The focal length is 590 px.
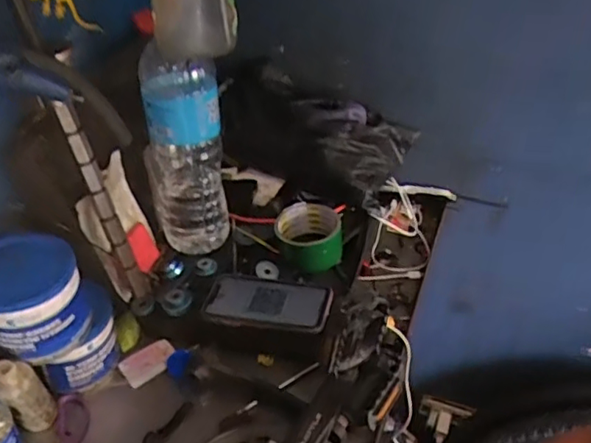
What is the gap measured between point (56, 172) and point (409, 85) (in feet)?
1.700

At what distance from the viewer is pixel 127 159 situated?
773 mm

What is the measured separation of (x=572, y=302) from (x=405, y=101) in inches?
18.21

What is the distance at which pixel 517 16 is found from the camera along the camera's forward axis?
511mm

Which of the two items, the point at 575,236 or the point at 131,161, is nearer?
the point at 131,161

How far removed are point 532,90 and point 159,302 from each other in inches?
20.85

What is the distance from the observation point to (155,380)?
2.294 ft

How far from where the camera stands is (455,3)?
541 millimetres

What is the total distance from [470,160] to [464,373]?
50.8 centimetres

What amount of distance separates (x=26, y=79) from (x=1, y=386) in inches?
11.51

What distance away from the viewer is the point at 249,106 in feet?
2.798

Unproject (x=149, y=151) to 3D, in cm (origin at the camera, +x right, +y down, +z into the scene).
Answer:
(-18.9, -9.1, 77.1)

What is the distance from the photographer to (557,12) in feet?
1.633

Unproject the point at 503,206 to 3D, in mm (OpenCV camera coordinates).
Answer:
(336, -24, 942)

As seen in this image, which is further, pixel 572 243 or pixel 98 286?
pixel 572 243

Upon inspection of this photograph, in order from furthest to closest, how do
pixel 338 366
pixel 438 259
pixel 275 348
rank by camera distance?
pixel 438 259 > pixel 275 348 > pixel 338 366

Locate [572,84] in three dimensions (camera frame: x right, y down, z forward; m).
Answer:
(0.329, -0.163, 0.692)

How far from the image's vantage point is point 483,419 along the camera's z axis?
1216 mm

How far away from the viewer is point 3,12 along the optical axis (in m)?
0.541

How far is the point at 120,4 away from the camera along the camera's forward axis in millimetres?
651

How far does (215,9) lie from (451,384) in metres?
1.036

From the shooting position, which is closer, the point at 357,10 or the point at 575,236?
the point at 357,10

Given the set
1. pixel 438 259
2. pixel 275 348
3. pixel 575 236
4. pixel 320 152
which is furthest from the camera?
pixel 438 259
